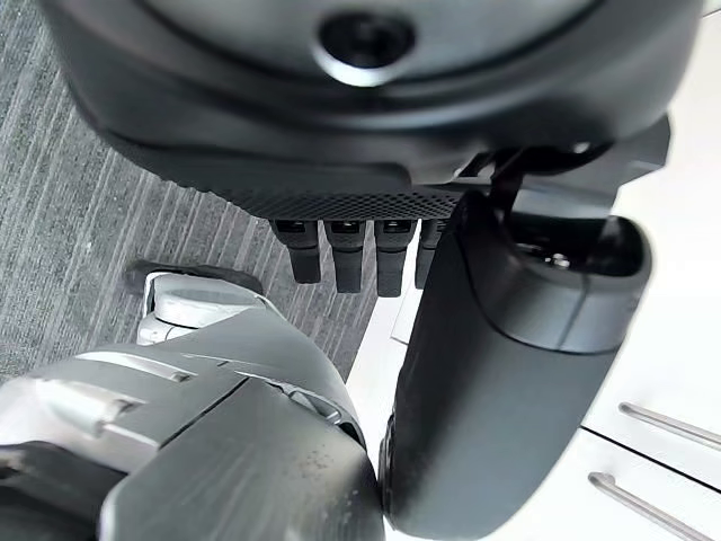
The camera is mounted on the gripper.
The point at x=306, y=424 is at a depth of 3.5 inches.
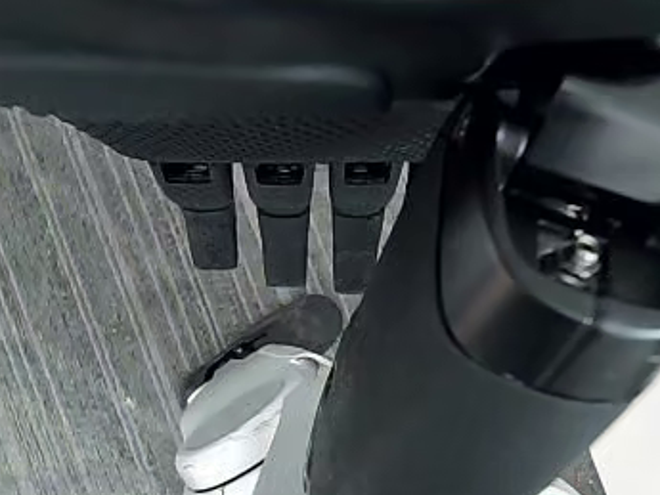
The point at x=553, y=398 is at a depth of 2.6 inches.
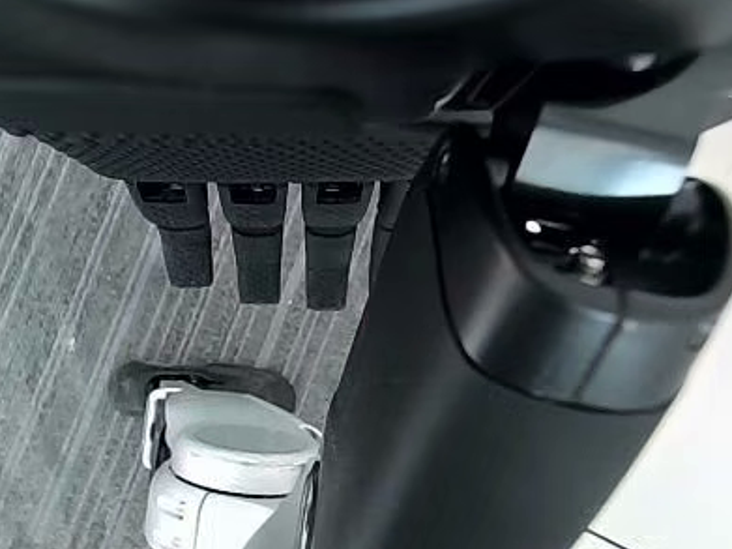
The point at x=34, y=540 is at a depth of 21.9 inches.
